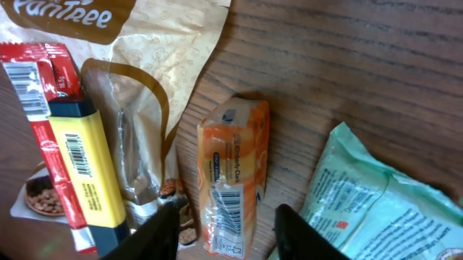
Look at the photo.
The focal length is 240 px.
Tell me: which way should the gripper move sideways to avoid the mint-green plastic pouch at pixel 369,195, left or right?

left

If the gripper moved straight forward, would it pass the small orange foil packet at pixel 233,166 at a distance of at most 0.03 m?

Yes.

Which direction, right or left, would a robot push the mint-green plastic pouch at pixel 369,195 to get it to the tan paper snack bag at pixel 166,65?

left

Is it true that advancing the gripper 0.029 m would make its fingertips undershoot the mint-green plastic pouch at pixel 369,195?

No.

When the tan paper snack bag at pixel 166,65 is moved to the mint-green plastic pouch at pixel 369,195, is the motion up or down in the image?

down

